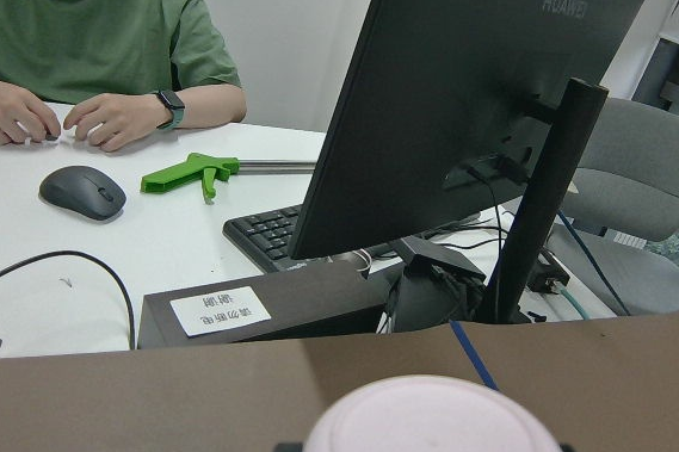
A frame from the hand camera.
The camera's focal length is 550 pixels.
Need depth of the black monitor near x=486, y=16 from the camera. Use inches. 18.9 inches.
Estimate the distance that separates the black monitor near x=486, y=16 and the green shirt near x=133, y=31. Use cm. 79.0 centimetres.
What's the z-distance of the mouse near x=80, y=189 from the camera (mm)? 687 millimetres.
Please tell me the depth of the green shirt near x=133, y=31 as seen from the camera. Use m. 1.034 metres.
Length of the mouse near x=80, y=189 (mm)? 98 millimetres.
